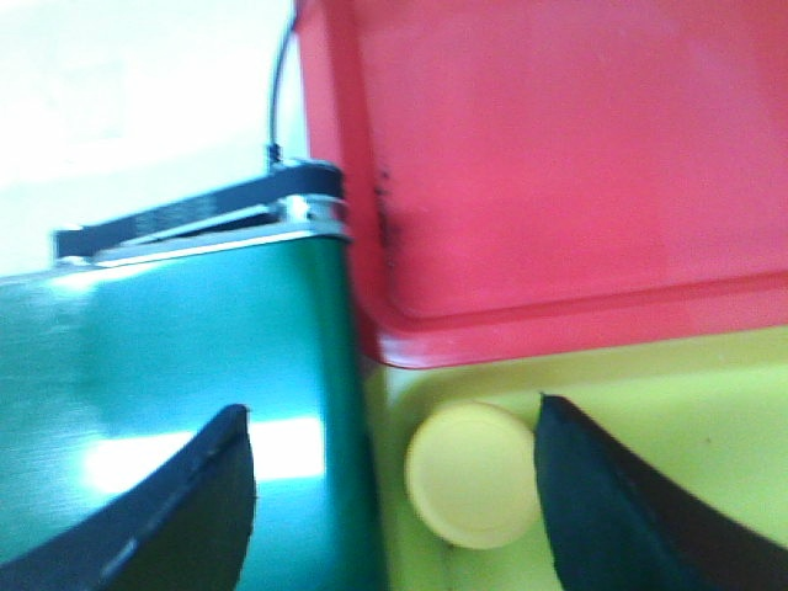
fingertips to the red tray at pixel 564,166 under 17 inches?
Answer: Yes
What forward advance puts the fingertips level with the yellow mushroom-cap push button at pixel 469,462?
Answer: Around 4.0 centimetres to go.
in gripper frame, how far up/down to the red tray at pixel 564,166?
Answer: Go 2.5 centimetres up.
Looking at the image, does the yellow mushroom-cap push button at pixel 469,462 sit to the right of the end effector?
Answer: Yes
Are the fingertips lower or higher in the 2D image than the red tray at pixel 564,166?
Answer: The fingertips are lower in the 2D image.
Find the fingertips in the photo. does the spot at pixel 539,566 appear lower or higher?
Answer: In the photo, the spot at pixel 539,566 appears lower than the fingertips.
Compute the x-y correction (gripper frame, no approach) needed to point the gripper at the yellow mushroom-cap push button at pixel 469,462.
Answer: Move 1.8 centimetres right and 3.3 centimetres down.
